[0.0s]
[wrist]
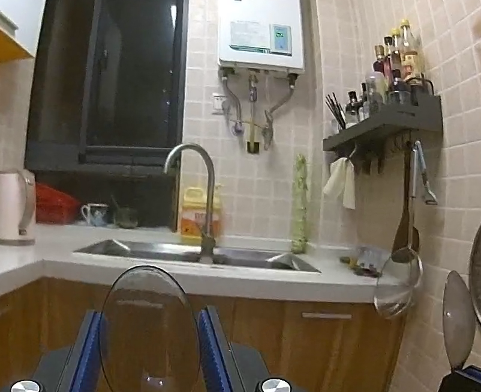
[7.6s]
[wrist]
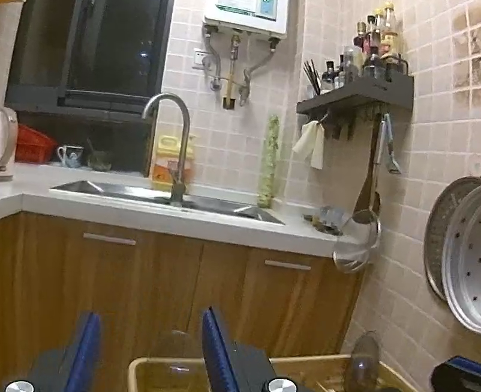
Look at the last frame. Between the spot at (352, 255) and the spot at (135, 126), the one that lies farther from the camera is the spot at (135, 126).
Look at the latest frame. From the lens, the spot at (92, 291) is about 0.946 meters away.
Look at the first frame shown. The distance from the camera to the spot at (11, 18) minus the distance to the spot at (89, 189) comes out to -0.550 meters.
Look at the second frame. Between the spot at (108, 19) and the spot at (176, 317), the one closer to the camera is the spot at (176, 317).
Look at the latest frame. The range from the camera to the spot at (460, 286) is 0.659 meters.
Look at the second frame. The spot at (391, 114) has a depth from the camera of 1.053 meters.
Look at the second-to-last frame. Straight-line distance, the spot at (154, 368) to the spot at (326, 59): 1.473 meters.
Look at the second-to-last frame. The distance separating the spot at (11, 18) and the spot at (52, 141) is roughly 0.668 meters.
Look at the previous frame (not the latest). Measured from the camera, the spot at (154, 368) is 0.106 meters away.
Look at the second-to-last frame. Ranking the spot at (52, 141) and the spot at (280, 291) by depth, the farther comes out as the spot at (52, 141).
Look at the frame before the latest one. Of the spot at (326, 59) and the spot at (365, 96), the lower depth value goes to the spot at (365, 96).
